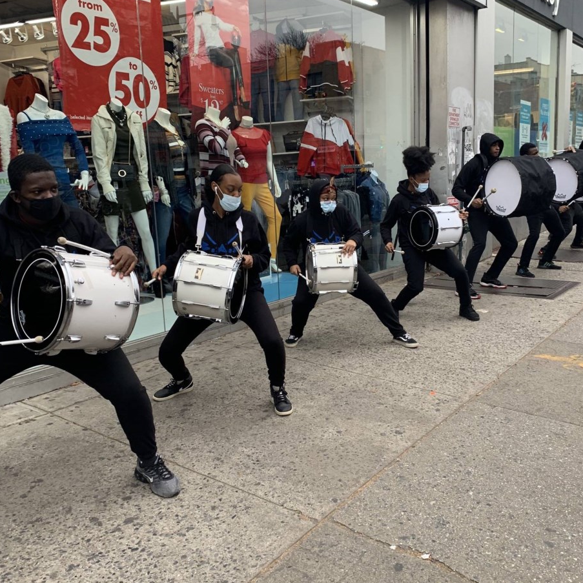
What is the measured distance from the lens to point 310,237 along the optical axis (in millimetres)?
5491

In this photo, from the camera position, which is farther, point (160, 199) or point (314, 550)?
point (160, 199)

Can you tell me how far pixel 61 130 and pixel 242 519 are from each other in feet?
11.2

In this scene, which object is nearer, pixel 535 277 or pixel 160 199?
pixel 160 199

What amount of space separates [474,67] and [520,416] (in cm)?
681

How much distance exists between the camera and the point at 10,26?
14.7 feet

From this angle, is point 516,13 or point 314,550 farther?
point 516,13

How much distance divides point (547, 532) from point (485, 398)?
1.64 m

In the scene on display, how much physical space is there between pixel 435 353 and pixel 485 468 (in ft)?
7.13

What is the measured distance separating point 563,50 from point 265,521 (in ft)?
44.3

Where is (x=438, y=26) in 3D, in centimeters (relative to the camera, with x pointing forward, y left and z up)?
(866, -207, 373)

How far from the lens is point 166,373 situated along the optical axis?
5155 mm

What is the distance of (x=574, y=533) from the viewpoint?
2753mm

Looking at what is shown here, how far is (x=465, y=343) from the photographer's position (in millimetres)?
5732

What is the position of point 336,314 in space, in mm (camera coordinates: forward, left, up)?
(6988, -507, -264)

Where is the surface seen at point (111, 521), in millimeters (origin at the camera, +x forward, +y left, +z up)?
(2966, 866, -1105)

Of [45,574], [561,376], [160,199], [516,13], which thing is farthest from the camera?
[516,13]

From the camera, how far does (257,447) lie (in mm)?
3711

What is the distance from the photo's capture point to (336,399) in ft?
14.6

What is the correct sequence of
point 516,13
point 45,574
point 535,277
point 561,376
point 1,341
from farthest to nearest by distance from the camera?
point 516,13
point 535,277
point 561,376
point 1,341
point 45,574

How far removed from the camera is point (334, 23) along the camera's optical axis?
307 inches

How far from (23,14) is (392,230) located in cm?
609

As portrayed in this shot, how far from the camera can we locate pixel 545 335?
5.87m
